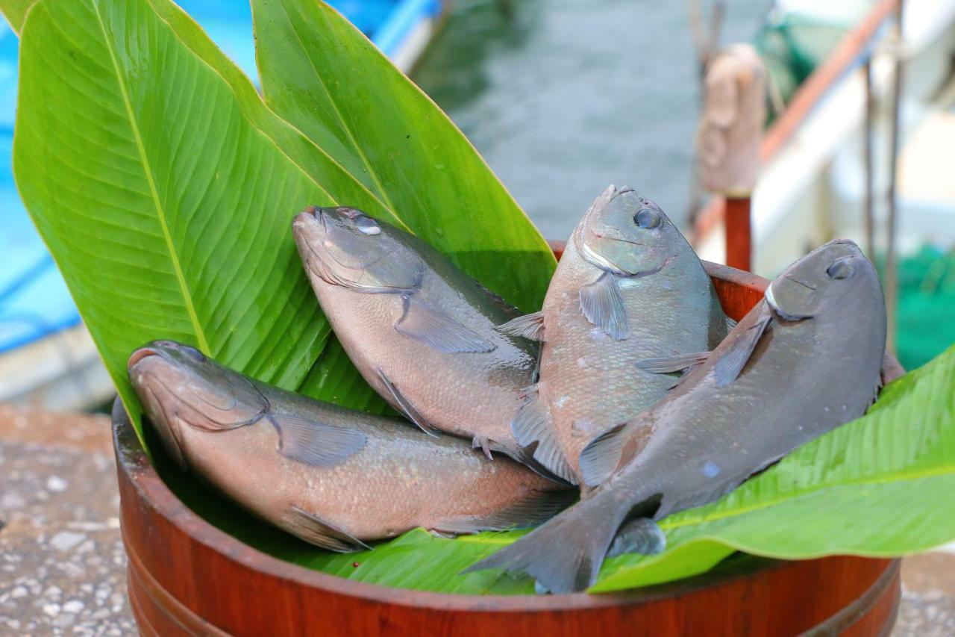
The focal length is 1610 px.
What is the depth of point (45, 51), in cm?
118.9
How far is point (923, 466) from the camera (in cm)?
94.8
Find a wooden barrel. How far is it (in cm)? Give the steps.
Position in the image: (330, 605)
Edge pixels: (130, 570), (897, 593)
Size in pixels = sqrt((897 - 130)**2 + (593 - 570)**2) = 767 px
Real size ~ 46.0 cm
Distance = focal length * real size / size in pixels = 1610 * 46.0 / 767 = 96.6 cm
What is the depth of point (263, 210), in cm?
132.0
